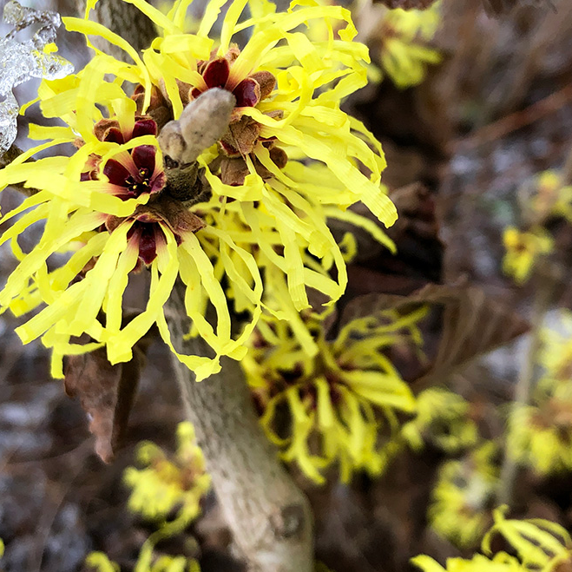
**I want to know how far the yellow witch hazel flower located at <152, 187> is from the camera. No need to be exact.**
7 cm.

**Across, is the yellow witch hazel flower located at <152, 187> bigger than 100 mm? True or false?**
False.

